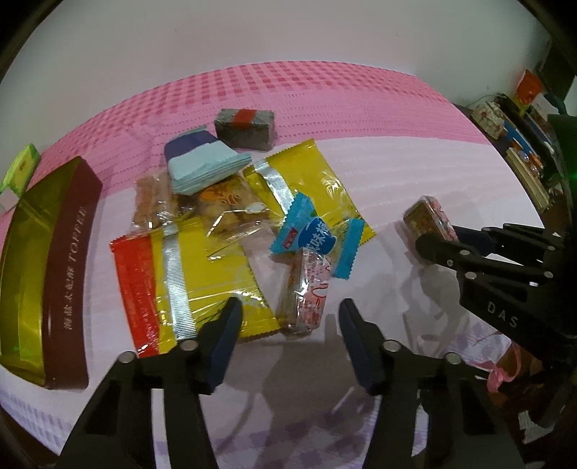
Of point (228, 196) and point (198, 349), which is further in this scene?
point (228, 196)

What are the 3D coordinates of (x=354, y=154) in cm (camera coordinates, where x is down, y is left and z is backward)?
(-9.8, -7.0, -21.9)

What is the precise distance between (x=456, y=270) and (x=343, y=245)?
0.262ft

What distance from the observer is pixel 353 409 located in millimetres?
116

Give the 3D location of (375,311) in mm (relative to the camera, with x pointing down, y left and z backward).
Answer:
(49, -63, -147)

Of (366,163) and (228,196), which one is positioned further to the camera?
(366,163)

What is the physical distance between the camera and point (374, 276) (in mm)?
160

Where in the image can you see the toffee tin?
(47,253)

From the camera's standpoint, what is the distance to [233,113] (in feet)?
0.618

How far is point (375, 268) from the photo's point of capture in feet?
0.532

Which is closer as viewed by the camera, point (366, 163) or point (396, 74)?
point (366, 163)

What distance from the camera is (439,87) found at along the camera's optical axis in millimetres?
453

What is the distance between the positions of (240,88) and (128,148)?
0.190m

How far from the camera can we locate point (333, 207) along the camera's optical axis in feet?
0.545

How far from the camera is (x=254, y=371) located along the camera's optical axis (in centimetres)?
12.6

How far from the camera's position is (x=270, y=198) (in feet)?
0.532

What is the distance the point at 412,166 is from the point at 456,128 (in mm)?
231

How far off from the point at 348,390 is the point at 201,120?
0.322m
